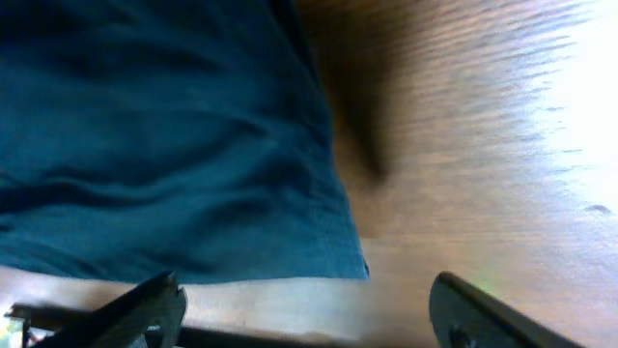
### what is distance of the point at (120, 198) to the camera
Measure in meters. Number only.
0.150

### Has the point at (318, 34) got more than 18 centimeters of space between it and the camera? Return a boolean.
false

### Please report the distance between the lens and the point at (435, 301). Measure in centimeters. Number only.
9.4

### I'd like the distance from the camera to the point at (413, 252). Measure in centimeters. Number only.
13.7

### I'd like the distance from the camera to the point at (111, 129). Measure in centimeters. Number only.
12.5

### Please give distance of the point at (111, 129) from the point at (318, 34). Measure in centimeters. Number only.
9.4

